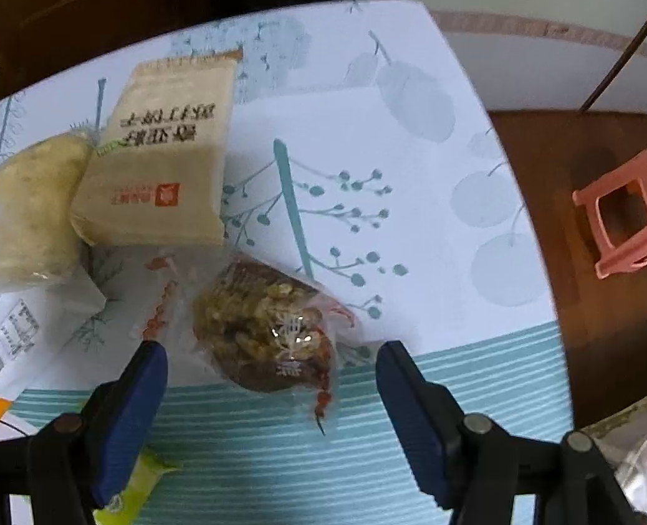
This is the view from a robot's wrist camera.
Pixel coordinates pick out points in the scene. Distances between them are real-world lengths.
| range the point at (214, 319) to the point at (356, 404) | 6.5 cm. |
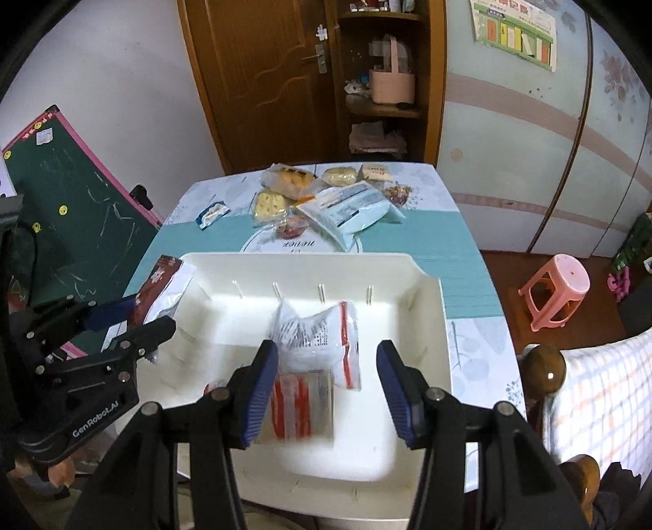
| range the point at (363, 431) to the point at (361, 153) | 115.7 cm. |
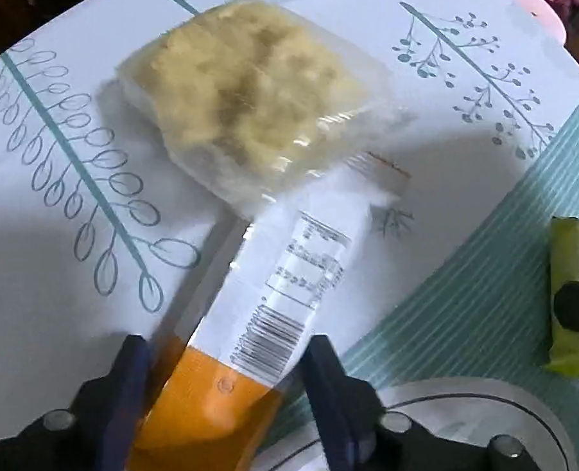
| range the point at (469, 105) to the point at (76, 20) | 19.0 cm. |
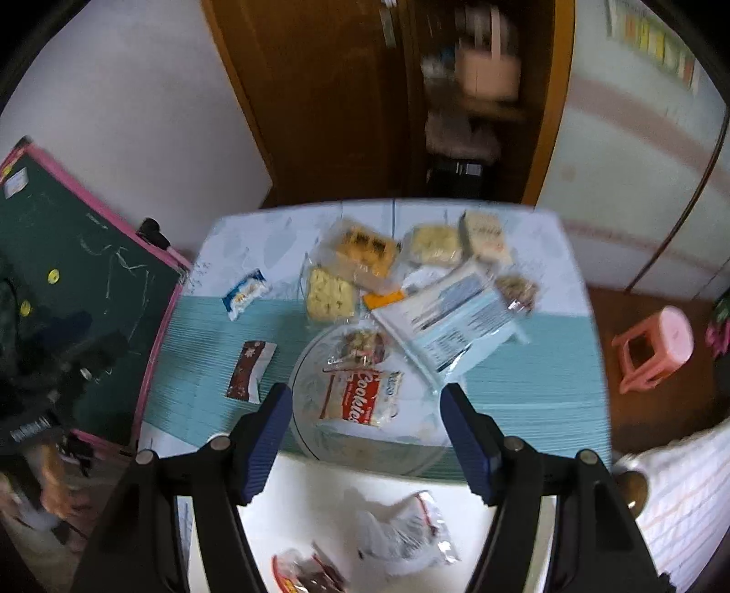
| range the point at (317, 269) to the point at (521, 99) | 77.7 cm. |
